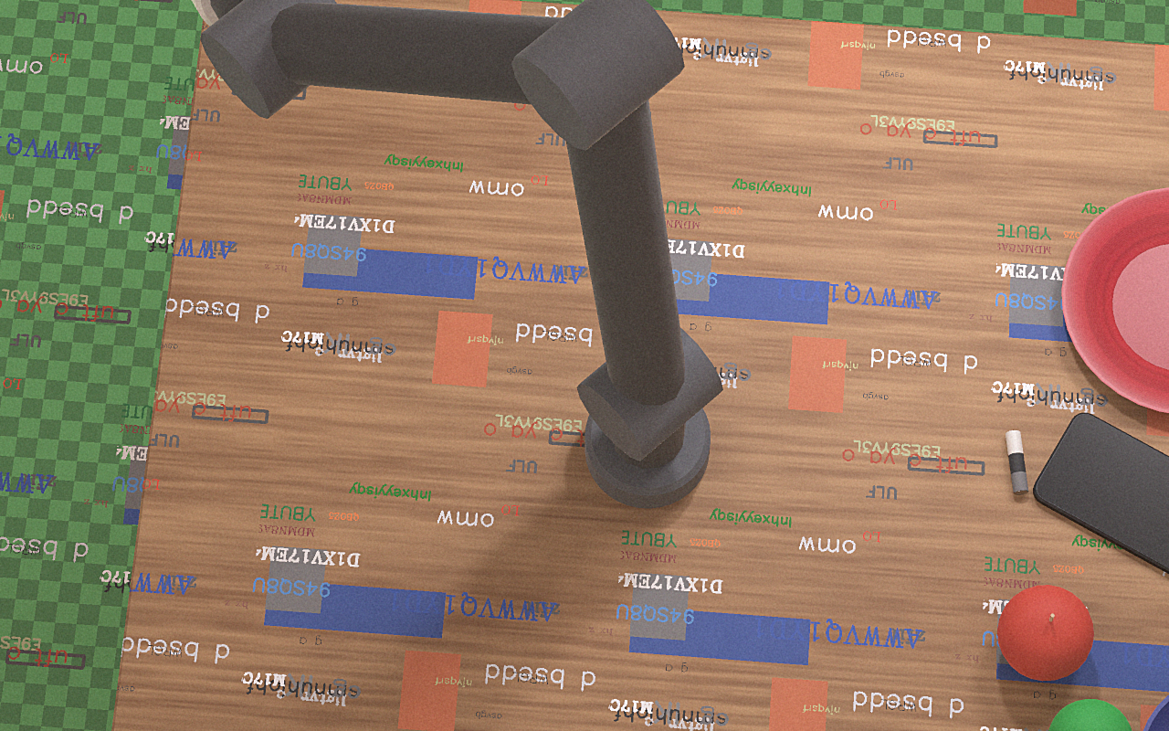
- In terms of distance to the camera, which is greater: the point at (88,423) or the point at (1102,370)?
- The point at (88,423)
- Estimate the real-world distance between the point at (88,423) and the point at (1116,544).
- 1.14 meters
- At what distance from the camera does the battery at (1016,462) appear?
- 2.45 meters
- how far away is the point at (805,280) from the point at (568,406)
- 0.19 meters
